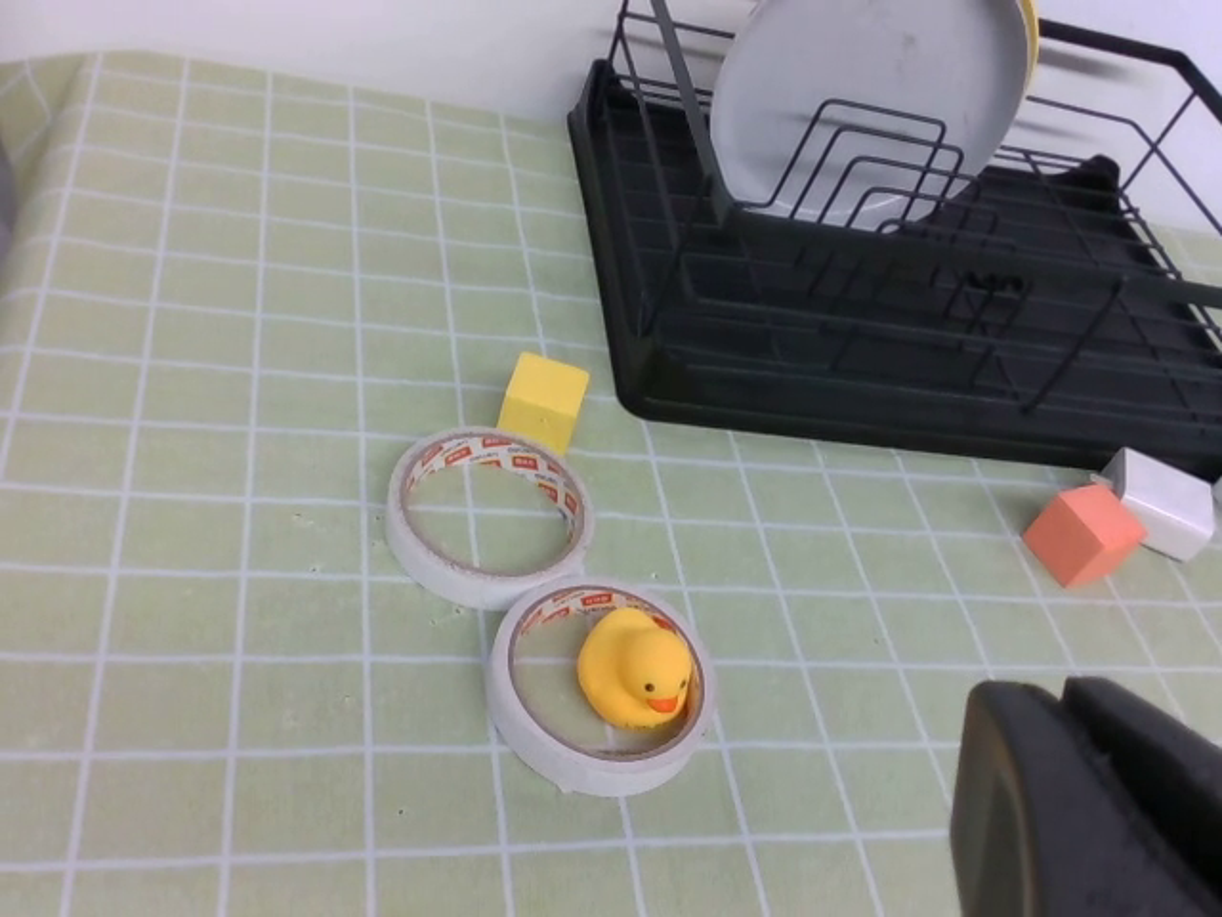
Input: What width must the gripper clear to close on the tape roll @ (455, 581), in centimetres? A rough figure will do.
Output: Approx. 9 cm
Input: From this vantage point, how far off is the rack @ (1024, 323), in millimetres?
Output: Approx. 755 mm
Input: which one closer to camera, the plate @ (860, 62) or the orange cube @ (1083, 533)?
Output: The orange cube
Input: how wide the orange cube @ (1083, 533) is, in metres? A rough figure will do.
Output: Approx. 0.05 m
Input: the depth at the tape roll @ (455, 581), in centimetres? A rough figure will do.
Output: Approx. 48 cm
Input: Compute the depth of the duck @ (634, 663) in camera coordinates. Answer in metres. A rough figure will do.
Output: Approx. 0.45 m
